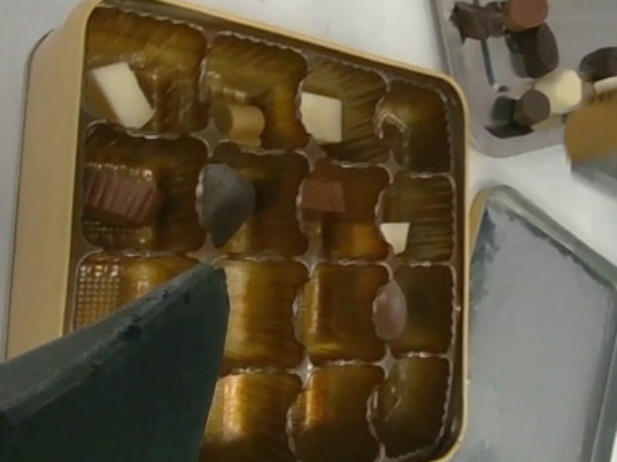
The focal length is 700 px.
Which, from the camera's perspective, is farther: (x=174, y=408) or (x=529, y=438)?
(x=529, y=438)

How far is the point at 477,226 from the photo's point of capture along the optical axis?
404 mm

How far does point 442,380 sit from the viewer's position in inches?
12.64

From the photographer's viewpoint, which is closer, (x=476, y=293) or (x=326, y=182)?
(x=326, y=182)

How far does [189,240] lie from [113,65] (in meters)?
0.070

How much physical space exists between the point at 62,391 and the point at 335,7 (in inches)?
11.98

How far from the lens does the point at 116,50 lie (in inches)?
10.34

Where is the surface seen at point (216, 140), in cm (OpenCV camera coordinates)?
(-3.2, -3.3, 25.9)

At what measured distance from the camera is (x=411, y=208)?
12.88 inches

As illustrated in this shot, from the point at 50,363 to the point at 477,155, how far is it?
0.347 m

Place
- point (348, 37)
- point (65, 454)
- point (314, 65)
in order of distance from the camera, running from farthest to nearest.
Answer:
point (348, 37) > point (314, 65) > point (65, 454)

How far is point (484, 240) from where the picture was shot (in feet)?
1.346

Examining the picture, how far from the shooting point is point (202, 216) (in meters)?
0.272

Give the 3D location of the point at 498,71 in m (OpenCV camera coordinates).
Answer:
(0.121, -0.102, 0.426)

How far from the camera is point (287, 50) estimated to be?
0.281 metres

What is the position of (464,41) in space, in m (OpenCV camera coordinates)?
(0.094, -0.115, 0.408)

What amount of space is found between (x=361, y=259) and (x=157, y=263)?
86 mm

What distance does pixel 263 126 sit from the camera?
29.1 cm

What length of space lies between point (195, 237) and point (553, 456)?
29.6cm

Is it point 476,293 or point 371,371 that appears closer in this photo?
point 371,371

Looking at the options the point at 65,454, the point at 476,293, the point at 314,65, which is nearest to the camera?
the point at 65,454

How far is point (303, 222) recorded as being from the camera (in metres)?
0.297

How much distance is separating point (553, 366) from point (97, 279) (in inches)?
11.74
